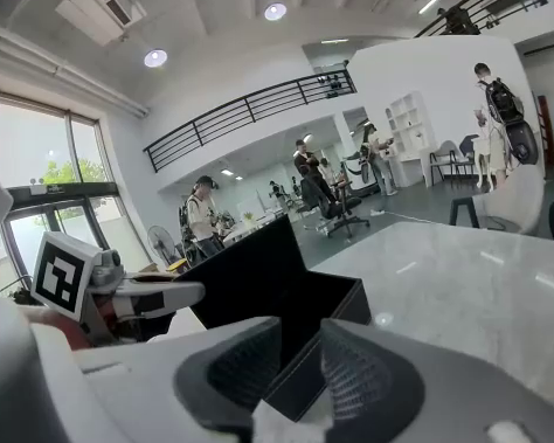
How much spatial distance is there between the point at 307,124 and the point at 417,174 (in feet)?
10.729

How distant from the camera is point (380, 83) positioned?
3.135 m

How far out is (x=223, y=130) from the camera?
4411 mm

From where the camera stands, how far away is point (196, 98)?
4.199m

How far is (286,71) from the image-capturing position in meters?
4.217

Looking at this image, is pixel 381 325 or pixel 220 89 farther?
pixel 220 89

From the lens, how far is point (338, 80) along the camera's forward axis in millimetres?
4498

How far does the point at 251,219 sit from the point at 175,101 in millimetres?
4793

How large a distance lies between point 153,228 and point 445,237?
454.2cm

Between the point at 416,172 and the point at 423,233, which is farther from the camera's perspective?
the point at 416,172

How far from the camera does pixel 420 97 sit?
2.369 metres

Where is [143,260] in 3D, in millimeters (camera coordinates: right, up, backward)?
(-2974, -800, -3445)

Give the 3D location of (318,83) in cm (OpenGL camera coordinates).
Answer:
(109.4, 407.7, -439.7)

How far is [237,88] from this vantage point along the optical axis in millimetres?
4226

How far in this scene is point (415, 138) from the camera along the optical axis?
9.476 ft

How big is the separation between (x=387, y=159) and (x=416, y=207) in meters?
1.949

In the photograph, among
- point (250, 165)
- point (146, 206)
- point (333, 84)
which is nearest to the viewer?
point (146, 206)

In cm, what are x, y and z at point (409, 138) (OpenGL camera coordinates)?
(282.0, 187.7, -303.7)

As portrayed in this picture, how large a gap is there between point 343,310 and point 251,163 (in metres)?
7.117

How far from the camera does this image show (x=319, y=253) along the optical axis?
90.01 inches

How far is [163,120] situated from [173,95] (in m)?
0.778

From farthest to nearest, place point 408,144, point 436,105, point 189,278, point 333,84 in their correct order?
point 333,84
point 408,144
point 436,105
point 189,278

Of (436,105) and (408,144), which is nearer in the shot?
(436,105)
